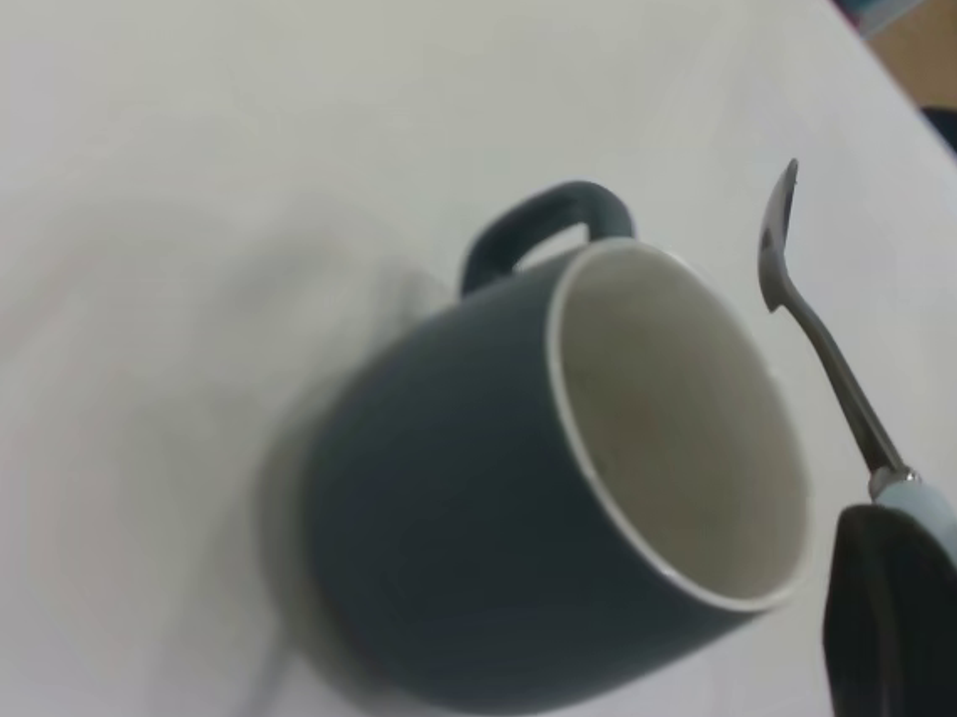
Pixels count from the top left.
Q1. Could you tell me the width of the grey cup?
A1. 11.3 cm

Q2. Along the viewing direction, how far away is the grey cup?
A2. 19.2 cm

